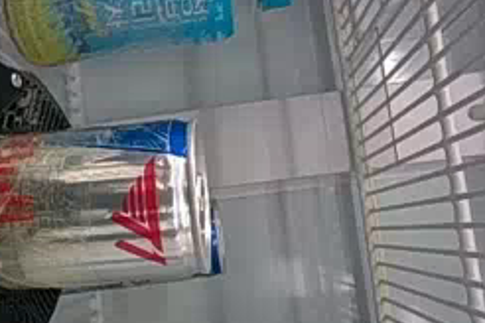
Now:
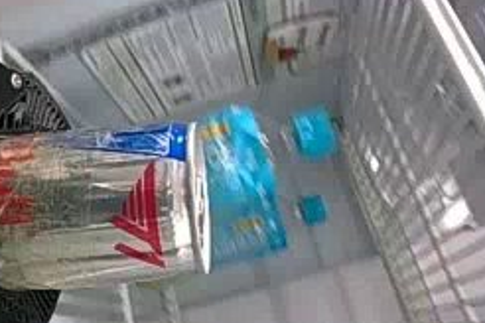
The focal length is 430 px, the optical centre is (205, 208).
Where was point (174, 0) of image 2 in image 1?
out of view
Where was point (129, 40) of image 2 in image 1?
out of view
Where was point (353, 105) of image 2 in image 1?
out of view
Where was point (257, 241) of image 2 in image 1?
[192, 8]
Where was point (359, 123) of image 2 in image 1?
out of view
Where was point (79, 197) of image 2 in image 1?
moved
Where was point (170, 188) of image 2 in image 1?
moved
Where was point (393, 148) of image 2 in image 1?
out of view
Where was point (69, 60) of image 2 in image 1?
out of view
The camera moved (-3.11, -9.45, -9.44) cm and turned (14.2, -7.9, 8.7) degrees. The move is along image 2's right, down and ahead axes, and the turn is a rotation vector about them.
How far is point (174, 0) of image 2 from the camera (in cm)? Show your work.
Same point in image 1: out of view, so can't triangulate
Depth ≈ 33.3 cm
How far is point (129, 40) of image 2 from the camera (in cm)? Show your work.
Same point in image 1: out of view, so can't triangulate
Depth ≈ 35.9 cm
